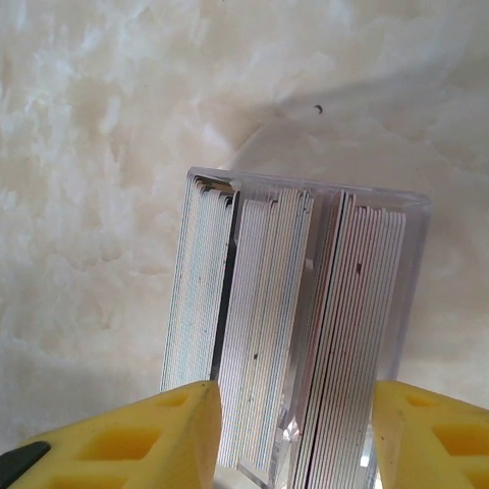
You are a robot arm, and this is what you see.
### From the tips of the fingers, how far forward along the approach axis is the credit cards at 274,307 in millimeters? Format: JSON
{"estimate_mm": 29}

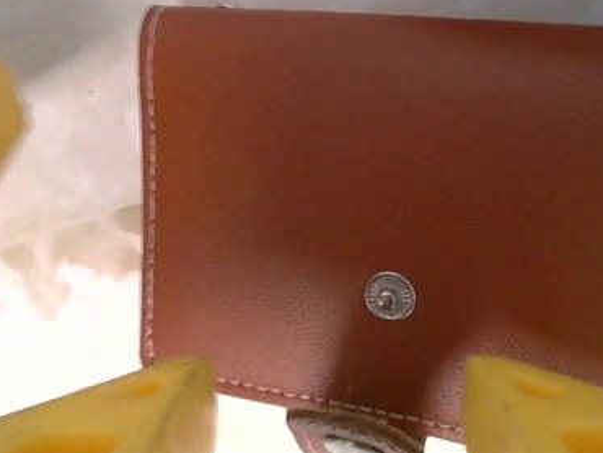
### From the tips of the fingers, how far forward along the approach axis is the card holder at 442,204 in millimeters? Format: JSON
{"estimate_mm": 24}

